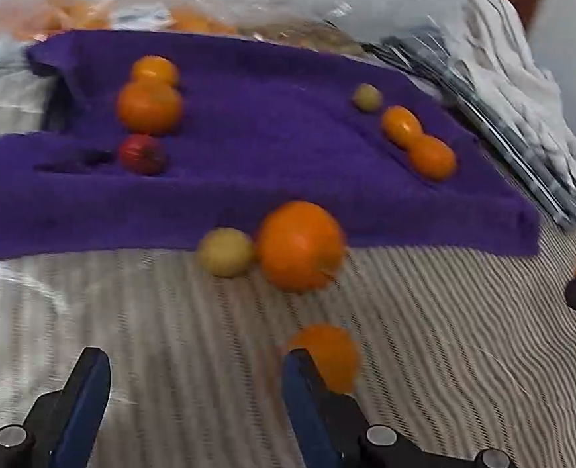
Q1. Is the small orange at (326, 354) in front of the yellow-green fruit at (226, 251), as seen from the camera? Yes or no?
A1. Yes.

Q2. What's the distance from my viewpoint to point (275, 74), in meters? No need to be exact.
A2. Estimated at 0.35 m.

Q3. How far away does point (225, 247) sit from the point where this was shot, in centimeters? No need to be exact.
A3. 18 cm.

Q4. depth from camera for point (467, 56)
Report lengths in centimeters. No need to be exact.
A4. I'd say 45 cm.

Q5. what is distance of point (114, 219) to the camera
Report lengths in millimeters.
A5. Somewhere near 169 mm.

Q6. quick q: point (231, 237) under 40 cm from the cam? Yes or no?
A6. Yes.

